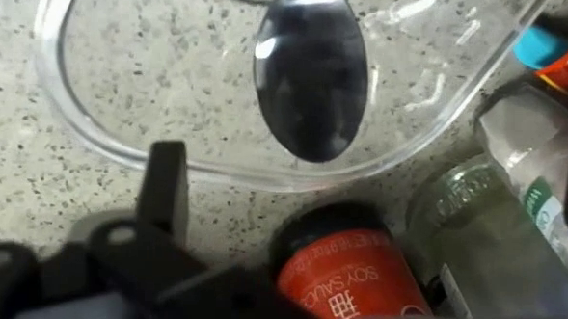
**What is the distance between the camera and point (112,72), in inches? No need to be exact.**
It's about 11 in away.

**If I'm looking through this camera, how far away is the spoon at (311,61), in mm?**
About 211 mm from the camera.

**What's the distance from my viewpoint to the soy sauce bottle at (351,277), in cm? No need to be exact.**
I'd say 34 cm.

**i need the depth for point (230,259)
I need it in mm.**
I'd estimate 385 mm.

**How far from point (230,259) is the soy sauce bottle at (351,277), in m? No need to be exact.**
That's roughly 0.07 m.

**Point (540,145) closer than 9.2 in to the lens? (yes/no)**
no

